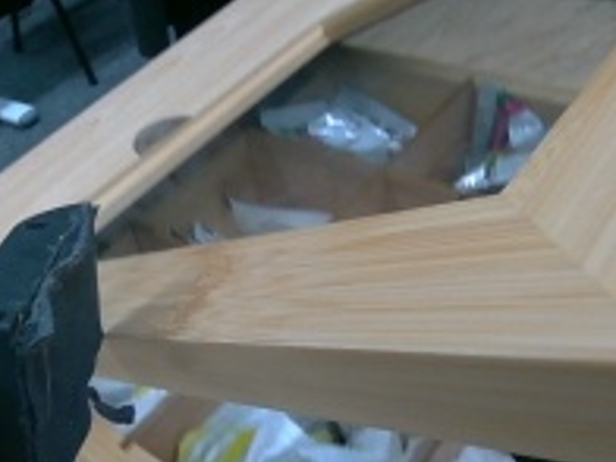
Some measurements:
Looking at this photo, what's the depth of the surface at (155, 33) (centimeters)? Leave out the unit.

150.6

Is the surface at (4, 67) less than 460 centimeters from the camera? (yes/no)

Yes

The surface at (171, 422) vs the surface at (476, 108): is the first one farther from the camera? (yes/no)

No

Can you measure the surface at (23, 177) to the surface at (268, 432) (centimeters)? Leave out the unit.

30.6

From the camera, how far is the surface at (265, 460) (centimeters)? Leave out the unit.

18.8

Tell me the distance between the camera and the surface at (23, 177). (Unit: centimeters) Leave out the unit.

42.8

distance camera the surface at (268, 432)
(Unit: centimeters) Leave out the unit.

19.3

